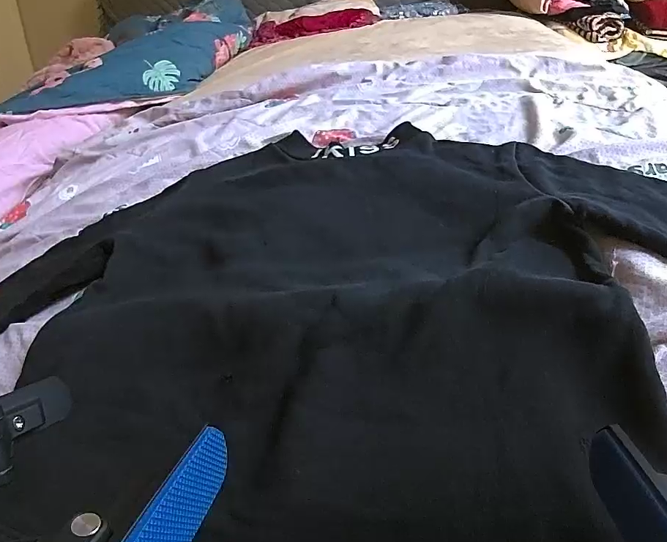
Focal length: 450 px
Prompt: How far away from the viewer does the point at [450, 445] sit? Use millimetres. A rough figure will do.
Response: The picture puts the point at [450, 445] at a depth of 187 mm.

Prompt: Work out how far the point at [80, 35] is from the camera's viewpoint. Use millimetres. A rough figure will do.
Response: The point at [80, 35] lies at roughly 2129 mm from the camera.

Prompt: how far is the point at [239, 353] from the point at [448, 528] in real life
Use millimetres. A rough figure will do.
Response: Straight-line distance, the point at [448, 528] to the point at [239, 353]: 151 mm.

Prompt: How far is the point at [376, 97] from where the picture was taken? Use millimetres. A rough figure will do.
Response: The point at [376, 97] lies at roughly 665 mm from the camera.

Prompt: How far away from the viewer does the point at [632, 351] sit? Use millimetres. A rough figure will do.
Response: The camera is separated from the point at [632, 351] by 190 mm.

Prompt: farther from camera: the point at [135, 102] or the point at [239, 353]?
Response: Of the two, the point at [135, 102] and the point at [239, 353], the farther is the point at [135, 102].

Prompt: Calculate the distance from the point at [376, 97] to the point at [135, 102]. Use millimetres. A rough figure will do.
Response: The distance from the point at [376, 97] to the point at [135, 102] is 717 mm.

